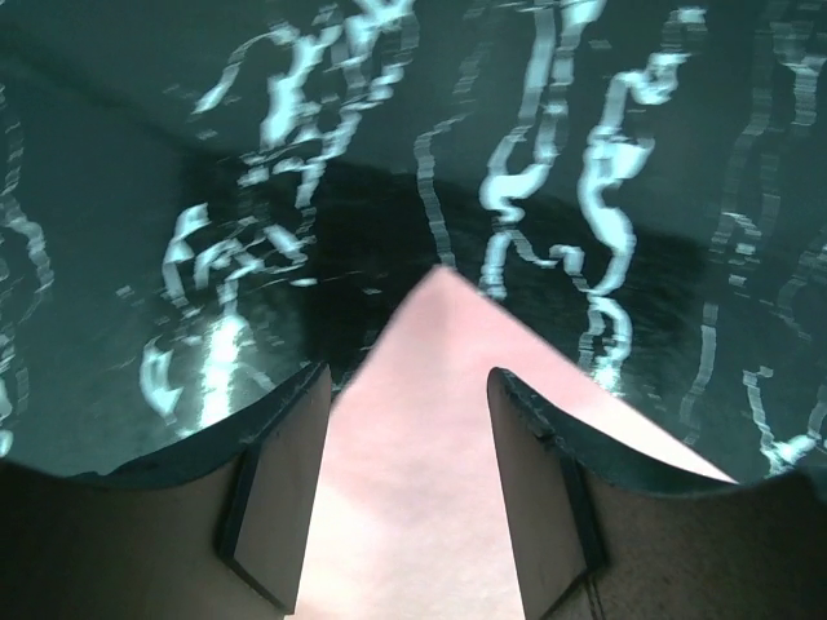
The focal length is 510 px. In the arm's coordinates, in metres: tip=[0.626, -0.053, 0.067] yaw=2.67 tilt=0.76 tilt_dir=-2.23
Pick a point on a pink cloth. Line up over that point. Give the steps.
Pink cloth: pixel (408, 543)
Where the gripper would land: (388, 348)
Error right in the picture ≈ 0.010 m
Error up in the picture ≈ -0.084 m
Picture right, in the arm's axes = (cos(yaw), sin(yaw)) = (cos(2.67), sin(2.67)) = (-0.891, 0.454)
Picture up, in the arm's axes = (-sin(yaw), cos(yaw)) = (-0.454, -0.891)
Move = error right × picture right + error up × picture up = 0.010 × (-0.891, 0.454) + (-0.084) × (-0.454, -0.891) = (0.029, 0.079) m
Goal = tip + move = (0.626, -0.053) + (0.029, 0.079) = (0.655, 0.026) m
Distance to move = √(0.029² + 0.079²) = 0.084 m
Lined up before moving (within 0.02 m)? 0.084 ≥ 0.02, so no
